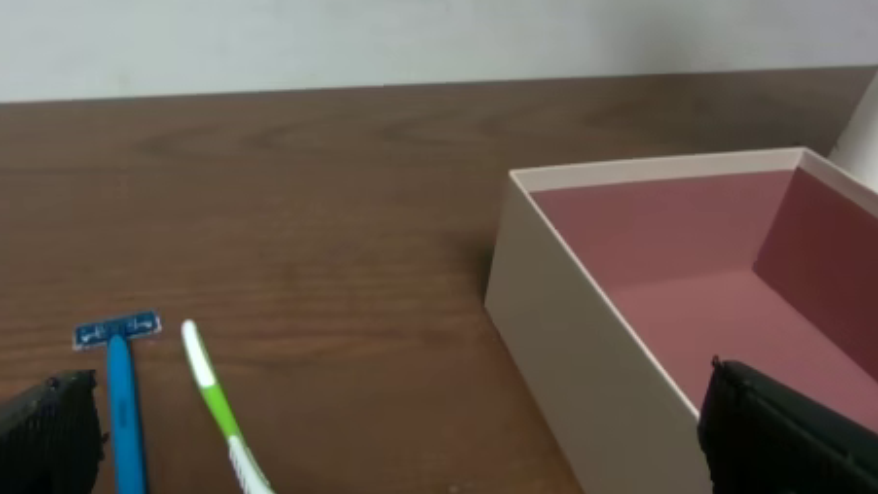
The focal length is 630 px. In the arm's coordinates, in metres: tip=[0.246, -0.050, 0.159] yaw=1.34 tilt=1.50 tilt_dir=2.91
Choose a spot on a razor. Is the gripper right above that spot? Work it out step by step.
Razor: at (121, 421)
Going straight down, the gripper lands: below the image
Error right in the image: about -0.101 m
Error up in the image: about 0.116 m
Image right, in the arm's axes = (cos(yaw), sin(yaw)) = (cos(1.34), sin(1.34)) = (0.229, 0.973)
Image up, in the arm's axes = (-sin(yaw), cos(yaw)) = (-0.973, 0.229)
Move = error right * image right + error up * image up = -0.101 * (0.229, 0.973) + 0.116 * (-0.973, 0.229) = (-0.136, -0.072) m
New position = tip + move = (0.246, -0.050) + (-0.136, -0.072) = (0.110, -0.122) m
Distance to move = sqrt((-0.136)^2 + (-0.072)^2) = 0.154 m
Lined up (within 0.02 m)? 0.154 >= 0.02, so no
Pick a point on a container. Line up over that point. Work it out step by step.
Container: at (598, 333)
Going straight down, the gripper lands: below the image
Error right in the image: about 0.092 m
Error up in the image: about 0.120 m
Image right, in the arm's axes = (cos(yaw), sin(yaw)) = (cos(1.34), sin(1.34)) = (0.229, 0.973)
Image up, in the arm's axes = (-sin(yaw), cos(yaw)) = (-0.973, 0.229)
Move = error right * image right + error up * image up = 0.092 * (0.229, 0.973) + 0.120 * (-0.973, 0.229) = (-0.096, 0.117) m
New position = tip + move = (0.246, -0.050) + (-0.096, 0.117) = (0.150, 0.067) m
Distance to move = sqrt((-0.096)^2 + 0.117^2) = 0.151 m
Lined up before the move (within 0.02 m)? 0.151 >= 0.02, so no
